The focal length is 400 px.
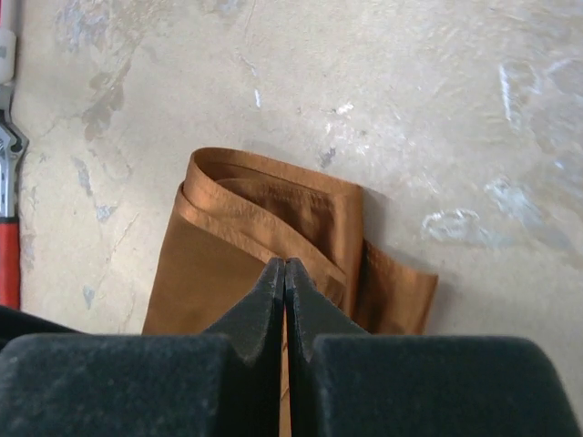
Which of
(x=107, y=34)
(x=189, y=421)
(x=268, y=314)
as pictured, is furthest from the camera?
(x=107, y=34)

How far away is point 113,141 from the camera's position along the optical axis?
28.0 cm

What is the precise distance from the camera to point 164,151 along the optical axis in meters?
0.248

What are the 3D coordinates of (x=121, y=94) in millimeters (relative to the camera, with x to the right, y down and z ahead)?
(-118, -86, 273)

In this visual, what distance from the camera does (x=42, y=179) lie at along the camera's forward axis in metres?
0.346

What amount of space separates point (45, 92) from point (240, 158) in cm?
24.7

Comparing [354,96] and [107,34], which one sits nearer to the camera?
[354,96]

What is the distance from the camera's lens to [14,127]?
1.214 feet

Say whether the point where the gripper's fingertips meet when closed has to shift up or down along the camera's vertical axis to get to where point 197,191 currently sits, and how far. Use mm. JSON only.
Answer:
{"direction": "up", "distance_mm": 30}

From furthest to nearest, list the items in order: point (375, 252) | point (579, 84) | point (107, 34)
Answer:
point (107, 34)
point (375, 252)
point (579, 84)

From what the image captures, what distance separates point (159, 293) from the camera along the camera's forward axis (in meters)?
0.209

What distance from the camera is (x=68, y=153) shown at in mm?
318

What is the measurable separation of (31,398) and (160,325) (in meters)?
0.198

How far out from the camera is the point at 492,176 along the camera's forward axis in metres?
0.143

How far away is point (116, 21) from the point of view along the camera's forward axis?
0.274m

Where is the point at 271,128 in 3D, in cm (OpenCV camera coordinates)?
(-1.0, -4.5, 20.0)

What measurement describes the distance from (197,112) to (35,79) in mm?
217

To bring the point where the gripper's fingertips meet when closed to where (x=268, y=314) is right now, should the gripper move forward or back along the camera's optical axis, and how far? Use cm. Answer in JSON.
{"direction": "back", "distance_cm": 6.0}

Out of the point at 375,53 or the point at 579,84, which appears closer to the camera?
the point at 579,84

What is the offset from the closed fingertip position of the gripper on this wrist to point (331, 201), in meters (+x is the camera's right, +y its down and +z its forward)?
(0.019, -0.025, 0.020)

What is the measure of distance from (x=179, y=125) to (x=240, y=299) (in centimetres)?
11.4

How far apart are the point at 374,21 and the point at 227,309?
148 mm

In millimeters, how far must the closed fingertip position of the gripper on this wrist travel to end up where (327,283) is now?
22

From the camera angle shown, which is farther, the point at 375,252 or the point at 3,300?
the point at 3,300

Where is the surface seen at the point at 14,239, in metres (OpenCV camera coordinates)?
(-0.265, 0.020, 0.372)

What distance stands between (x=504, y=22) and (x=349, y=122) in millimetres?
67

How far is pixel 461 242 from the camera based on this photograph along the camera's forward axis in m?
0.150
